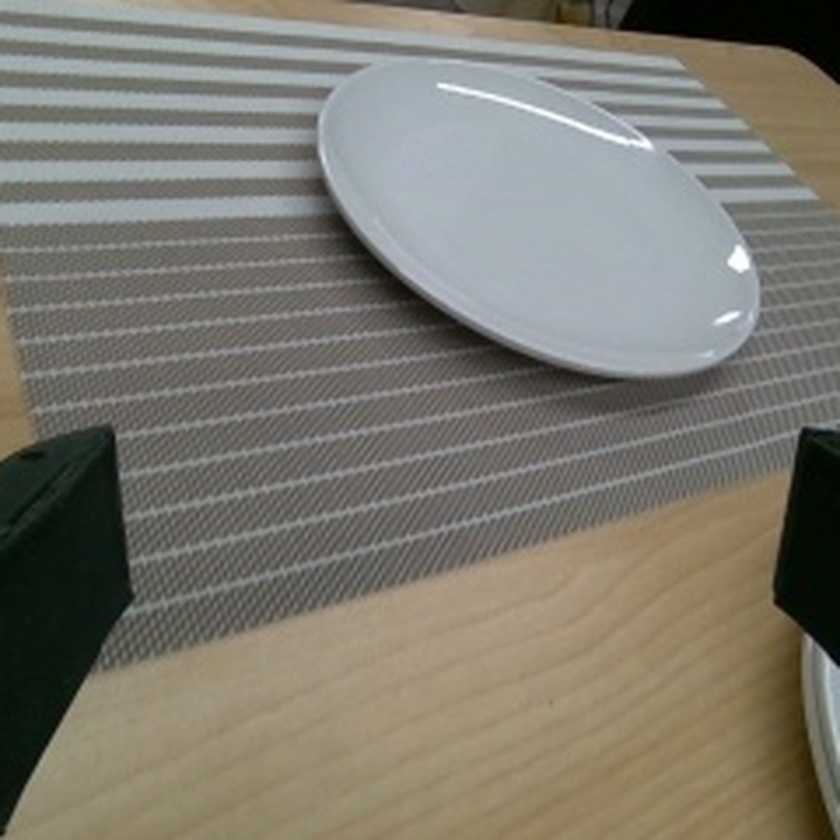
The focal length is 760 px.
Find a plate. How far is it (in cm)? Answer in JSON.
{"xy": [512, 197], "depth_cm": 34.1}
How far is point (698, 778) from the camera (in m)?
0.202
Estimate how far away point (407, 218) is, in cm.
30.8
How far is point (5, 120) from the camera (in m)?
0.275
